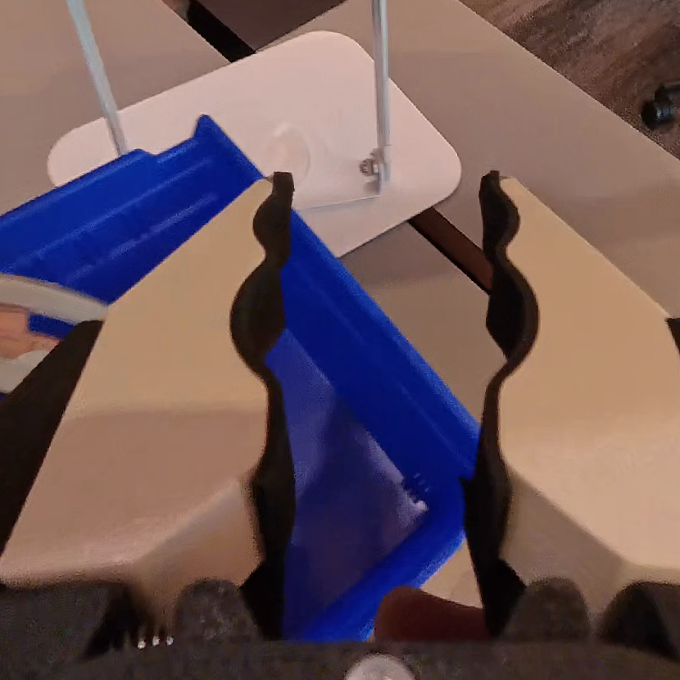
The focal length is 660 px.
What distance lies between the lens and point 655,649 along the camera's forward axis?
0.06 metres

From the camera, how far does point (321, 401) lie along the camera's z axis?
0.36m

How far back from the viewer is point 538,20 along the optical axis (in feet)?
5.04

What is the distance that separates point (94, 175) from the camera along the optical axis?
0.938ft

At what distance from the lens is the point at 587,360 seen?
0.276ft

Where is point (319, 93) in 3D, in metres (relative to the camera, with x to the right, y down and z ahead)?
(-0.012, -0.174, 0.437)

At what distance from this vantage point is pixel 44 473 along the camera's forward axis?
7.6cm

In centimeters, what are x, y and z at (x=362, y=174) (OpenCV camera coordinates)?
(1.7, -11.0, 41.2)

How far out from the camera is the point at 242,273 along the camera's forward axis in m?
0.10

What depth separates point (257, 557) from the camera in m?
0.08

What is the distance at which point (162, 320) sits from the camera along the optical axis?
0.09m
